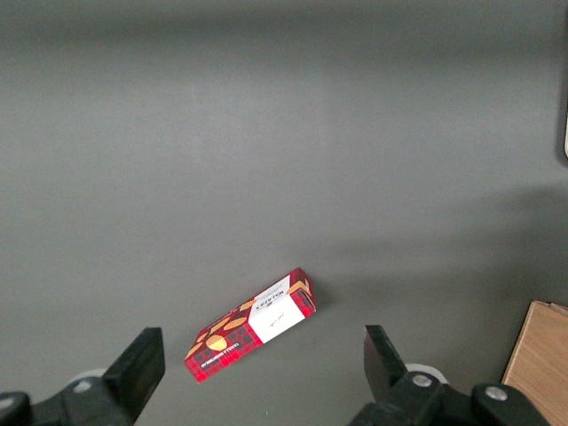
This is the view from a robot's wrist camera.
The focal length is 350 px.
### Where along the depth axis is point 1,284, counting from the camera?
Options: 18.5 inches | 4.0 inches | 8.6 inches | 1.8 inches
18.5 inches

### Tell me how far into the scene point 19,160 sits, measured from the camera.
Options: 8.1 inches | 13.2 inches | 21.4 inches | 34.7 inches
21.4 inches

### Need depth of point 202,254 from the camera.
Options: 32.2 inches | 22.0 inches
22.0 inches

